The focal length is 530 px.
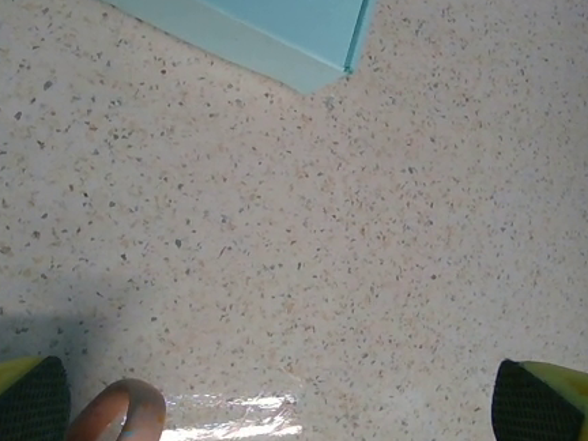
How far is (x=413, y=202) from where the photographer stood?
0.342m

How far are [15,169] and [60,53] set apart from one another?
0.056 m

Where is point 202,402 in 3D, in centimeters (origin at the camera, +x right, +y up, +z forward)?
(-4.9, -9.6, 28.5)

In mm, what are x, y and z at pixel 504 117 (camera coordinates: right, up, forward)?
(148, 73, 375)

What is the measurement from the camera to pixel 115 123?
0.247 m

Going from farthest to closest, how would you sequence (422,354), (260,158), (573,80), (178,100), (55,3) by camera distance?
(573,80) > (422,354) > (260,158) > (178,100) > (55,3)

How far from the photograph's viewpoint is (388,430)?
352 millimetres

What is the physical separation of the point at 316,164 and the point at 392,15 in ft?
0.346

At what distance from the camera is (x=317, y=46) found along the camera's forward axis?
0.813 feet

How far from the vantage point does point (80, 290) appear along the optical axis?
248 millimetres

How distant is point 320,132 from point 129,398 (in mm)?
172

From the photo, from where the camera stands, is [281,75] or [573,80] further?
[573,80]

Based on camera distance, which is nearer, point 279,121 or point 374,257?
point 279,121

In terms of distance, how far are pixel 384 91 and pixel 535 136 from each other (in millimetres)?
143

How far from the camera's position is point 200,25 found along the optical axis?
23.8 cm

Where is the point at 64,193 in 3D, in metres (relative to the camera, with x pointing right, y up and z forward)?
(-0.106, 0.012, 0.239)

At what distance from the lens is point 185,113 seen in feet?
0.864

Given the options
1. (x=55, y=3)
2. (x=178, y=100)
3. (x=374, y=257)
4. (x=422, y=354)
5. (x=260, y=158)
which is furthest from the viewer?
(x=422, y=354)

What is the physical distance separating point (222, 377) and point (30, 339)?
100 millimetres

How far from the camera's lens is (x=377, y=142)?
324 millimetres

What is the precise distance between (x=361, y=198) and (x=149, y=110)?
0.136 metres

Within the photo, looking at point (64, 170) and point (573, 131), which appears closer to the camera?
point (64, 170)

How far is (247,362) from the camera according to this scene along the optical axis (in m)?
0.296
